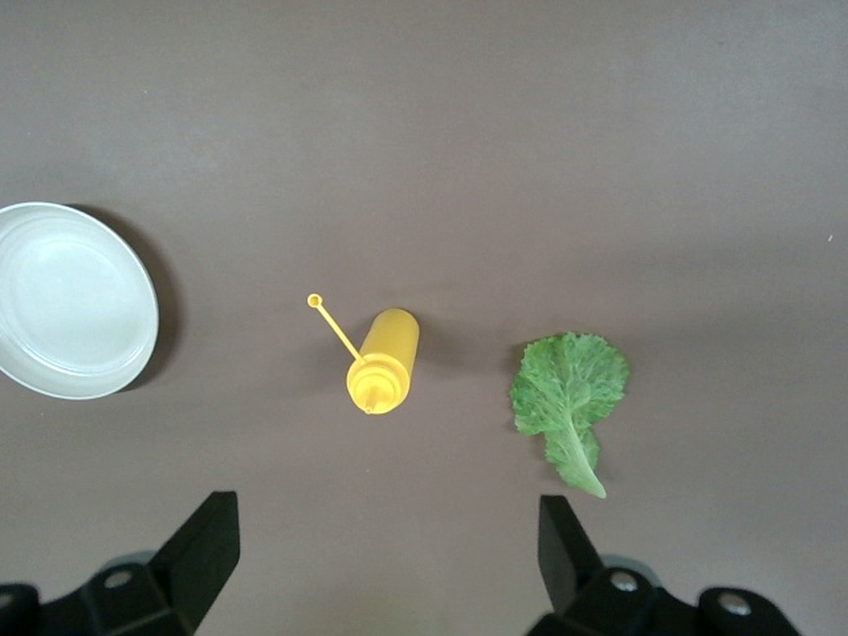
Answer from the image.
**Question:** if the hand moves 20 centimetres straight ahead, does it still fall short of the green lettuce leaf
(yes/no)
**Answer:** Yes.

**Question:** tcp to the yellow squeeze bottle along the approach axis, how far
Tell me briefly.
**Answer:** About 20.8 centimetres along the axis.

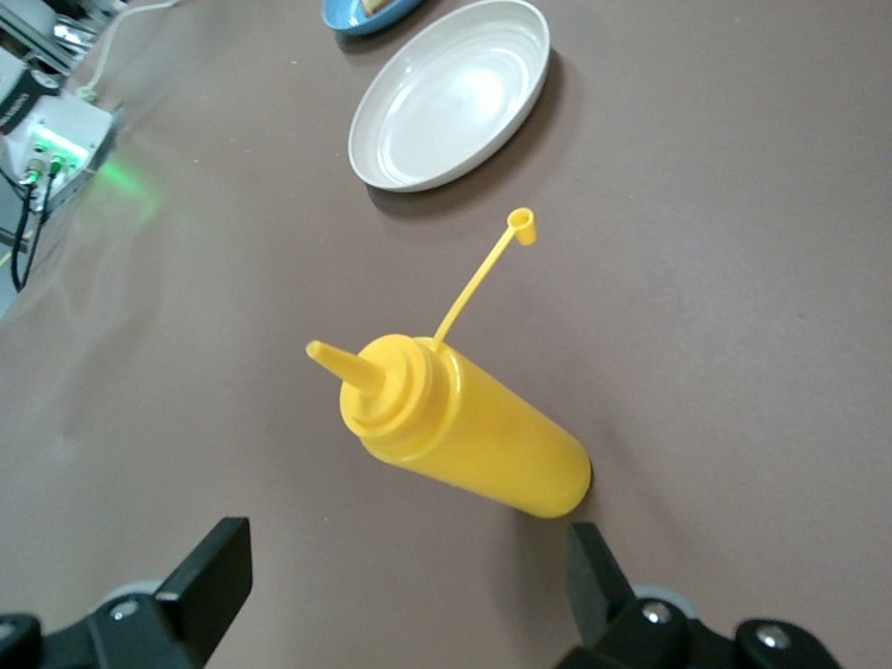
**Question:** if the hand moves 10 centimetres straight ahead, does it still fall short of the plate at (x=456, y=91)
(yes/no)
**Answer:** Yes.

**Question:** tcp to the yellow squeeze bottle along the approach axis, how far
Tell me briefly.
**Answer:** About 1.1 centimetres along the axis.

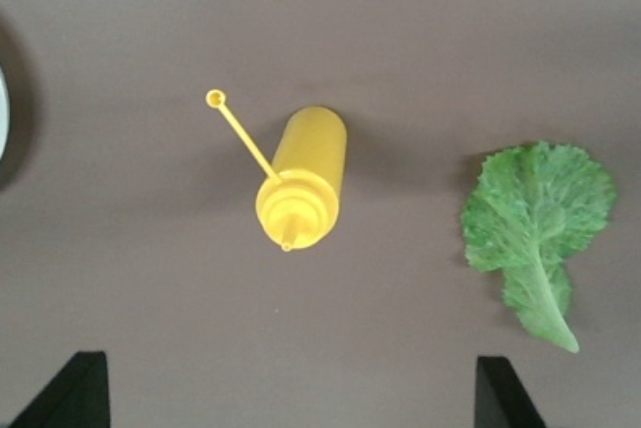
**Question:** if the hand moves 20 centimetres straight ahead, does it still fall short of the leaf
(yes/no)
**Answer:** Yes.

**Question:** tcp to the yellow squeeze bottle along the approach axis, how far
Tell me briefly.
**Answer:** About 18.0 centimetres along the axis.

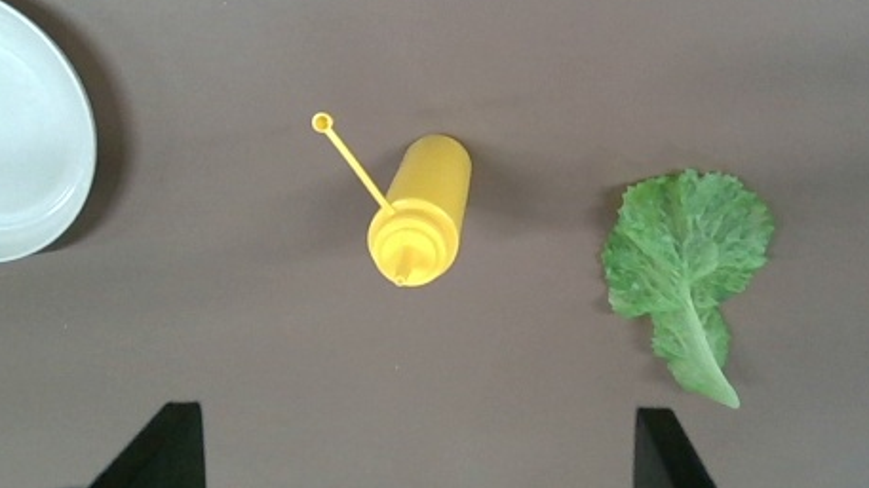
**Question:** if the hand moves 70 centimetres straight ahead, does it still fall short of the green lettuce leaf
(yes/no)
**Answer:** No.

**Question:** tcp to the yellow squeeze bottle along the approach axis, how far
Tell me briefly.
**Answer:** About 20.5 centimetres along the axis.

